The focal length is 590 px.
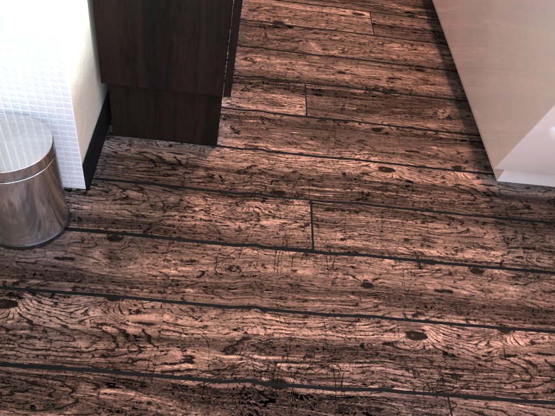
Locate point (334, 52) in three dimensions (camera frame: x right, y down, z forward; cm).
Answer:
(23, -62, 237)

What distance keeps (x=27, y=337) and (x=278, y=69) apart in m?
1.34

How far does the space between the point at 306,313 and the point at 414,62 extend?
53.0 inches

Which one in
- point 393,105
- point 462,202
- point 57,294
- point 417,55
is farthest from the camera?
point 417,55

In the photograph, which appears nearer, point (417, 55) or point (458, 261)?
point (458, 261)

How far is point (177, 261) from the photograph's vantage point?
1521 mm

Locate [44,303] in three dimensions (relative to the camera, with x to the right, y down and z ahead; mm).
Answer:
(-553, 226, 1378)

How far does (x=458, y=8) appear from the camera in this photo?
2.25 metres

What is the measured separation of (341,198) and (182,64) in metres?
0.60

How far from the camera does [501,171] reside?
1.87 m

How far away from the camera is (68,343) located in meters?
1.32

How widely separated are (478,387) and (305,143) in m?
0.92

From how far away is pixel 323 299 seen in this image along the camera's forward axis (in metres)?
1.51

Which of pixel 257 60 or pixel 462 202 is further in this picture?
pixel 257 60

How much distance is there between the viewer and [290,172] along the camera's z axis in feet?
5.98

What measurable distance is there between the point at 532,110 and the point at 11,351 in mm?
1428

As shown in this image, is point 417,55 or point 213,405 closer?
point 213,405

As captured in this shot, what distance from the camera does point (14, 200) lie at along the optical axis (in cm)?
133

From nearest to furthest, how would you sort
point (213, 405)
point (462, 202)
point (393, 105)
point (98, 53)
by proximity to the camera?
point (213, 405) < point (98, 53) < point (462, 202) < point (393, 105)

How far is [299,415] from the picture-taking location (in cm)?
129

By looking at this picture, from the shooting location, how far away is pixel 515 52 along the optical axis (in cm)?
173

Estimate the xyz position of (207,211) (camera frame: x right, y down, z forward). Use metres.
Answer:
(-0.20, 0.01, 1.66)

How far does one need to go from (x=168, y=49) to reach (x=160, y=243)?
1.69 ft
